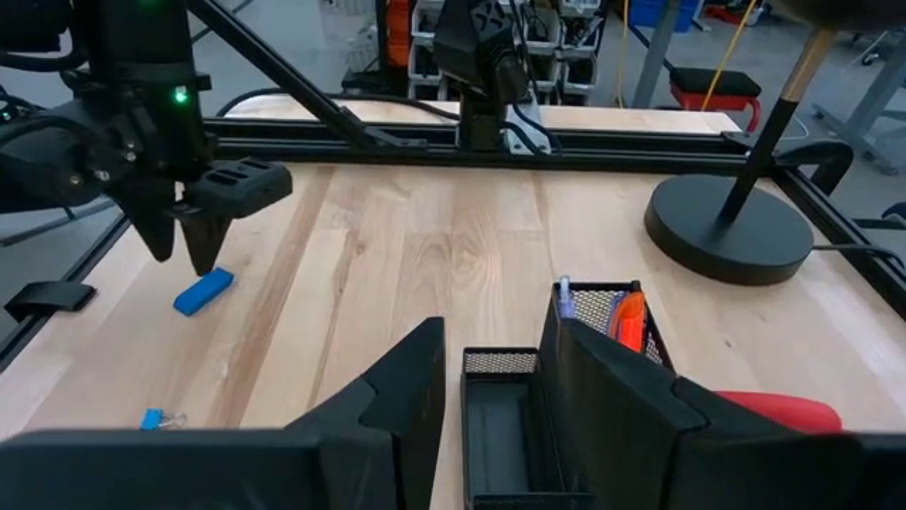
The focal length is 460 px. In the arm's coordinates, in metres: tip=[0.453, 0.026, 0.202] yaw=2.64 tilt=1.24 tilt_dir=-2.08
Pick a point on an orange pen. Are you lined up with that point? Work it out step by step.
Orange pen: at (627, 325)
Going straight down, the gripper lands: below the picture
Gap right in the picture ≈ 0.083 m
Gap up in the picture ≈ 0.092 m
Picture right, in the arm's axes = (cos(yaw), sin(yaw)) = (cos(2.64), sin(2.64)) = (-0.877, 0.481)
Picture up, in the arm's axes = (-sin(yaw), cos(yaw)) = (-0.481, -0.877)
Move = gap right × picture right + gap up × picture up = 0.083 × (-0.877, 0.481) + 0.092 × (-0.481, -0.877) = (-0.117, -0.041) m
New position = tip + move = (0.453, 0.026) + (-0.117, -0.041) = (0.336, -0.015) m
Length of the move = √((-0.117)² + (-0.041)²) = 0.124 m
Lined up (within 0.02 m)? 0.124 ≥ 0.02, so no
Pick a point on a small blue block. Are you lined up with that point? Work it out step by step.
Small blue block: at (203, 291)
Going straight down, the gripper lands: below the picture
Gap right in the picture ≈ -0.222 m
Gap up in the picture ≈ 0.205 m
Picture right, in the arm's axes = (cos(yaw), sin(yaw)) = (cos(2.64), sin(2.64)) = (-0.877, 0.481)
Picture up, in the arm's axes = (-sin(yaw), cos(yaw)) = (-0.481, -0.877)
Move = gap right × picture right + gap up × picture up = -0.222 × (-0.877, 0.481) + 0.205 × (-0.481, -0.877) = (0.096, -0.287) m
New position = tip + move = (0.453, 0.026) + (0.096, -0.287) = (0.549, -0.261) m
Length of the move = √(0.096² + (-0.287)²) = 0.303 m
Lined up (within 0.02 m)? 0.303 ≥ 0.02, so no
